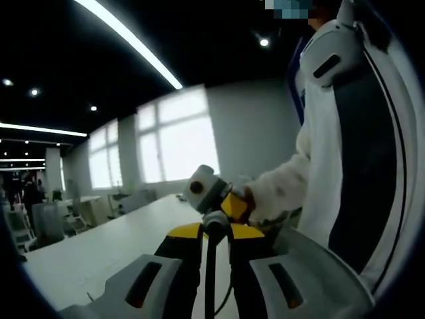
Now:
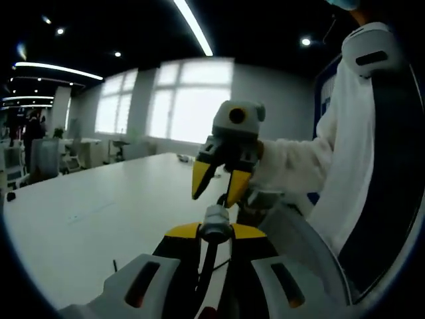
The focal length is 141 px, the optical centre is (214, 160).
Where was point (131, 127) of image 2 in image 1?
[126, 178]
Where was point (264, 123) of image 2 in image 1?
[250, 139]
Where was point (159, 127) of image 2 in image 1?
[152, 172]
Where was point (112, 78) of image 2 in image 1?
[96, 133]
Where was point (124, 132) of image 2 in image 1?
[120, 184]
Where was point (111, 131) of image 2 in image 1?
[108, 186]
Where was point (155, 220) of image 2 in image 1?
hidden
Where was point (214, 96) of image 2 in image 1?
[196, 126]
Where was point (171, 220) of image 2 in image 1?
hidden
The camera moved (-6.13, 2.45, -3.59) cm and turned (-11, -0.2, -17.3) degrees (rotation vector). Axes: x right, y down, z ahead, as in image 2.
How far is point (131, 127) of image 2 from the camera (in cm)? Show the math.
Same point in image 1: (126, 178)
Lens distortion: too large to triangulate
Depth by eye: about 280.8 cm
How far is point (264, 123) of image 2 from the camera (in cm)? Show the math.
Same point in image 1: (250, 139)
Lens distortion: small
Without the rotation = (250, 139) rotated by (11, 0.2, 17.3) degrees = (261, 123)
Shift in x = 261 - 264 = -3 px, too small to triangulate
Depth by eye: about 225.0 cm
